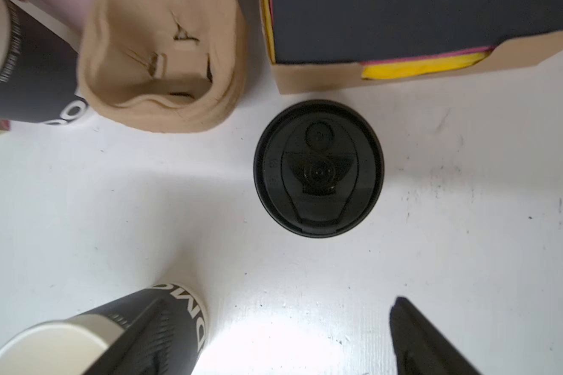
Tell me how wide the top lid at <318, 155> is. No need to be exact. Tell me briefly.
Side to side, the width of the top lid at <318, 155> is about 9 centimeters.
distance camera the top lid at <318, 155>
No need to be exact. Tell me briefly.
Seen from the camera, the top lid at <318, 155> lies at a depth of 19 centimeters.
